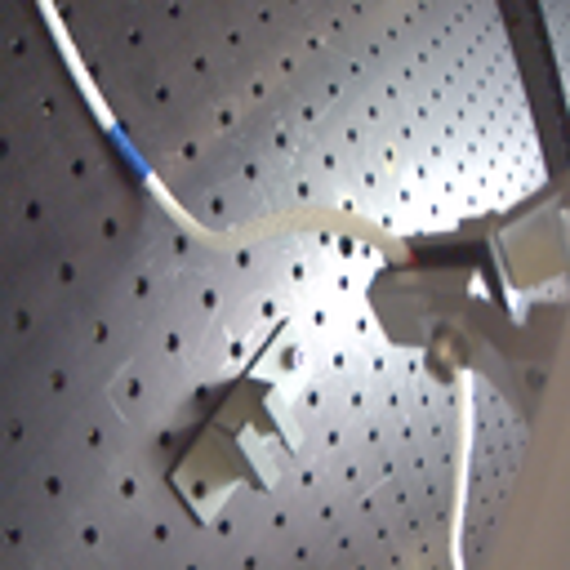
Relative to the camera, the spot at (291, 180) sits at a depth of 10.1 in.
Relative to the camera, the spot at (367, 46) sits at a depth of 11.5 in.
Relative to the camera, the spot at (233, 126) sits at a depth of 9.2 in.
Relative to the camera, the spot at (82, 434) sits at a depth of 7.4 in.
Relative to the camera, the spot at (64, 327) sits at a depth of 7.3 in.
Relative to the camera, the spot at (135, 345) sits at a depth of 8.0 in.
